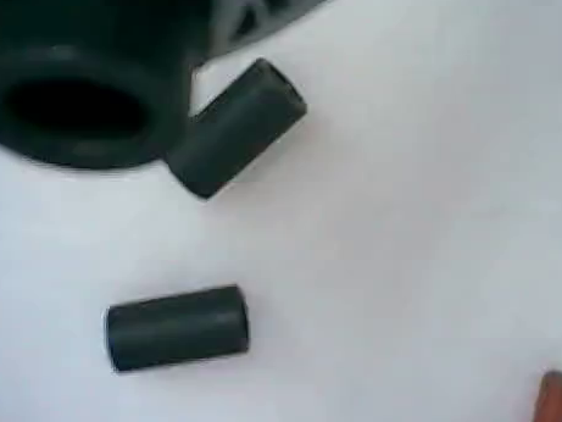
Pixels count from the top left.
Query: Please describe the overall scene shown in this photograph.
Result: The photograph shows a pale, plain surface with two dark cylindrical pieces lying on it. A large, blurry dark part with a round opening intrudes at the upper left, and a small reddish-brown object is partly visible at the lower right edge.
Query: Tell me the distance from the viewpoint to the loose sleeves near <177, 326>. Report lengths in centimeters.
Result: 27.8 cm
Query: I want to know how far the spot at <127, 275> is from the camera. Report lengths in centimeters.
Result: 31.7 cm
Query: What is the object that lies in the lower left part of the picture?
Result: It is a dark, cylindrical piece that resembles a short sleeve or tube.
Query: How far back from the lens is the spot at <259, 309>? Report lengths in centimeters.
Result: 31.3 cm
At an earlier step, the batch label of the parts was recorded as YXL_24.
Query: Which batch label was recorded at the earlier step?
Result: YXL_24
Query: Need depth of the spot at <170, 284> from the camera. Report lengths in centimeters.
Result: 31.6 cm
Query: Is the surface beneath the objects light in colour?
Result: Yes, it is light.
